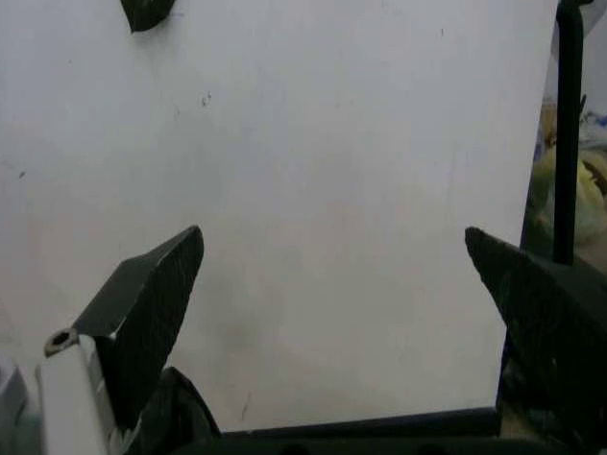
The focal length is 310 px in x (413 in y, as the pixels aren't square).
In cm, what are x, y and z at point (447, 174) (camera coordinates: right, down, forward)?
(21.1, -5.8, 45.8)

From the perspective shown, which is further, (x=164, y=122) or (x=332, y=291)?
(x=332, y=291)

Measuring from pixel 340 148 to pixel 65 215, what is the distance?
418 mm

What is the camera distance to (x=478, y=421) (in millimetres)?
580

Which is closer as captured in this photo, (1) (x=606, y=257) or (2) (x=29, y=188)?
(2) (x=29, y=188)

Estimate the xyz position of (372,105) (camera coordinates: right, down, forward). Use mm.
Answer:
(94, -126, 428)

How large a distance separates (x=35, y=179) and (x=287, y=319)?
16.12 inches

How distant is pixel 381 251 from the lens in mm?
488

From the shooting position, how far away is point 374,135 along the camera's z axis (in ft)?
1.442

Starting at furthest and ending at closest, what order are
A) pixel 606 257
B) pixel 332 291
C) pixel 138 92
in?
1. pixel 606 257
2. pixel 332 291
3. pixel 138 92

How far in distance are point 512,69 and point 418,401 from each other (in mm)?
434

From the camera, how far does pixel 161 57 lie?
0.406 metres

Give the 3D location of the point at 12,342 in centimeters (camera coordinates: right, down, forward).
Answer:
(-49.9, 14.8, 52.3)

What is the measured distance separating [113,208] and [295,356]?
1.109ft

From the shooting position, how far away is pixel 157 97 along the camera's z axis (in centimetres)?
42.0

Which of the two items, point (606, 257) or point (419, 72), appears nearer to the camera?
point (419, 72)

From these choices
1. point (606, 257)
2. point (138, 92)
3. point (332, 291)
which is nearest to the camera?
point (138, 92)

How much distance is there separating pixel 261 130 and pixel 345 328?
0.278 meters

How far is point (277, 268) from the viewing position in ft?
1.611

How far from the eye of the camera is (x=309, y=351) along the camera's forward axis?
1.754 feet

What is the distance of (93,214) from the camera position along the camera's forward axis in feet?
1.518

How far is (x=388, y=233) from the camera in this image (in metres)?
0.480

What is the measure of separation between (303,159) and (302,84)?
76 mm
